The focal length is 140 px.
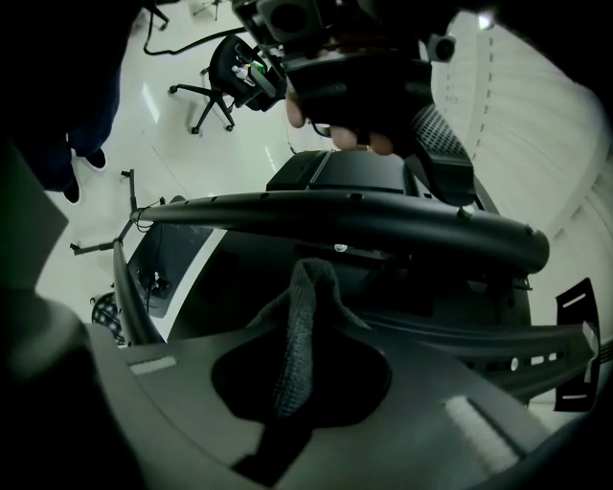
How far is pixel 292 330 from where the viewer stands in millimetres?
85

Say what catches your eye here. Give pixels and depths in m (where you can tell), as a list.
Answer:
- dark grey cloth (299,316): 0.090 m
- black curved bar (364,217)

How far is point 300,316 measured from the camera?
0.090 m

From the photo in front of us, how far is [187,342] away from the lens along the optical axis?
46mm

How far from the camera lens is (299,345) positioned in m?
0.080
